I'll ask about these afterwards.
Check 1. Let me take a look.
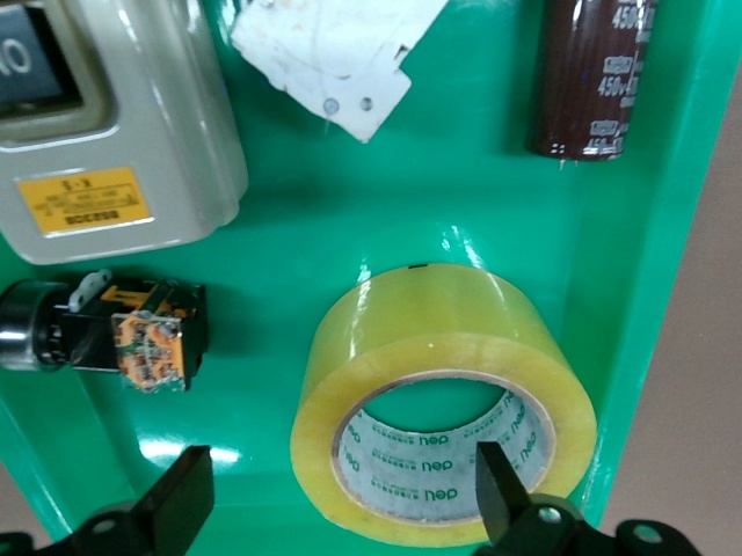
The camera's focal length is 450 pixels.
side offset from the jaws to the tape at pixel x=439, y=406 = right by 0.042 m
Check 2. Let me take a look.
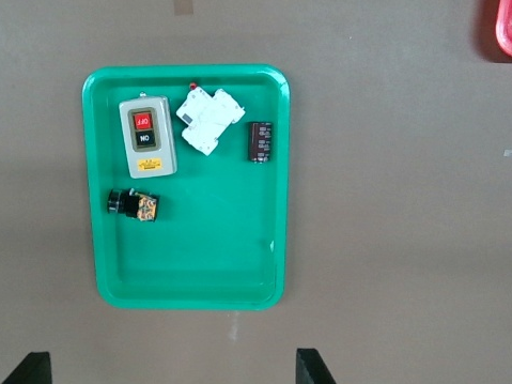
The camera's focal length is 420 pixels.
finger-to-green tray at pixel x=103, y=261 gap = 0.434 m
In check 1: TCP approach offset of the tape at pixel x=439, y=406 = 0.053 m
